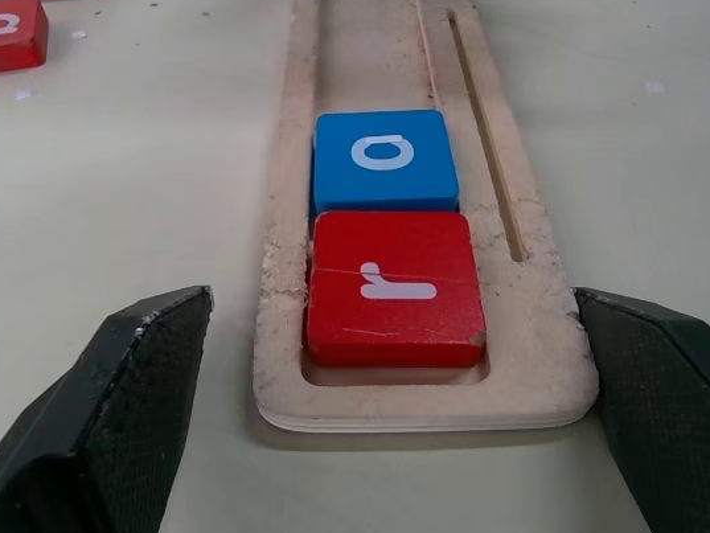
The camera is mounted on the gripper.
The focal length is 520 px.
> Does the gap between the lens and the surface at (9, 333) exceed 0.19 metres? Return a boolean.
False
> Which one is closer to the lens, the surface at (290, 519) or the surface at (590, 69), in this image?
The surface at (290, 519).
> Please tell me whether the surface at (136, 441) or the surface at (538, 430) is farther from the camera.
The surface at (538, 430).
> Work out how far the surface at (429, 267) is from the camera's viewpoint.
~0.099 metres.
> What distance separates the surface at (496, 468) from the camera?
~0.086 metres.
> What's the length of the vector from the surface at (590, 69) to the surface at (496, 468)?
~0.129 metres.
